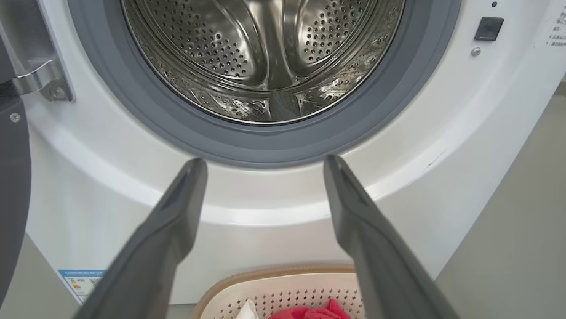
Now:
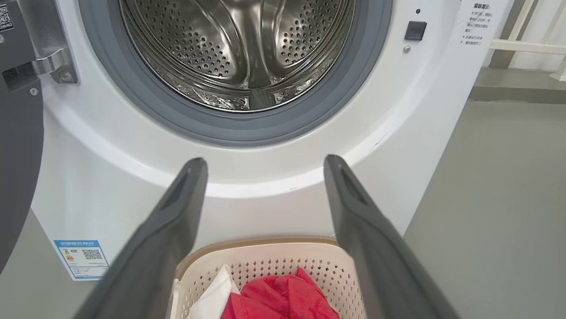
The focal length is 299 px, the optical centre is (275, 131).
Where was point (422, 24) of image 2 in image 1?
[498, 21]
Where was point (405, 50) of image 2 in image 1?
[474, 53]
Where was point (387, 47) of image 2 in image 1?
[451, 48]
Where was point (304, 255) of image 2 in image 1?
[336, 285]
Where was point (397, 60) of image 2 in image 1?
[463, 65]
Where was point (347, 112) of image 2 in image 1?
[395, 127]
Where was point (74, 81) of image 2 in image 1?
[68, 98]
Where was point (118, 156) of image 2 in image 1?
[124, 181]
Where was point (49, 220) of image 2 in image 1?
[51, 250]
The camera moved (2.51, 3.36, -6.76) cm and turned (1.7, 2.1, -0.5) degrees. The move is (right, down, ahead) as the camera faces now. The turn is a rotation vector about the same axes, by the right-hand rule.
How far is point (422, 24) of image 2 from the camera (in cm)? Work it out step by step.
In image 1: (498, 21)
Lens distortion: too large to triangulate
Depth ≈ 35.2 cm
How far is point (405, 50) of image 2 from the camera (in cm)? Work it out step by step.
In image 1: (474, 53)
Lens distortion: small
With the camera's turn undone = (474, 53) rotated by (-1.7, -2.1, 0.5) degrees = (458, 66)
Parallax in x = 458 - 405 = 53 px
Pixels from centre = 458 - 275 = 183 px
Depth = (focal length * move right - pixels from centre * move ahead) / parallax = (299 * 2.51 - 183 * (-6.76)) / 53 = (750.49 - (-1237.08)) / 53 = 1987.57 / 53 = 37.5 cm
